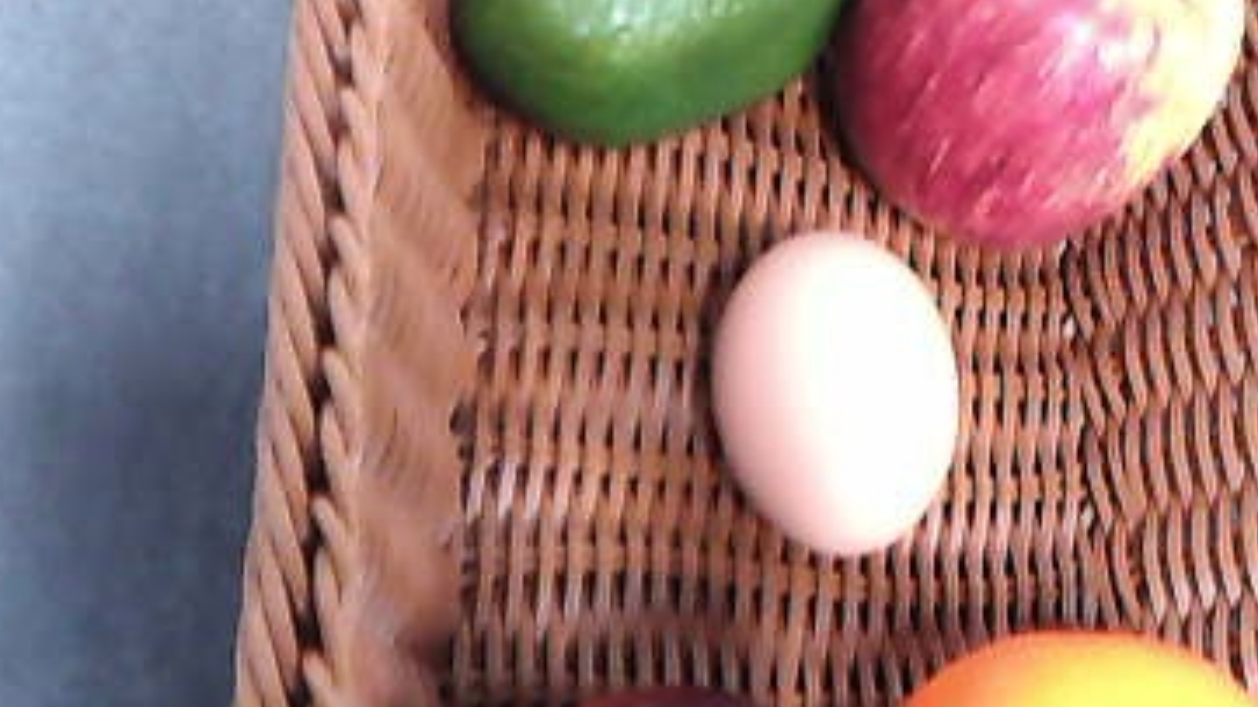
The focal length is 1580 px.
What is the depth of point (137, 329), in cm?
27.4
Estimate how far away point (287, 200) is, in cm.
22.6
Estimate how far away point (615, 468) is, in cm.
28.6
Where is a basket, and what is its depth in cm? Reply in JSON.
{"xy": [500, 534], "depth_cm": 27.4}
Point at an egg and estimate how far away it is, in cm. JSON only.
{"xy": [834, 350], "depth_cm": 27.0}
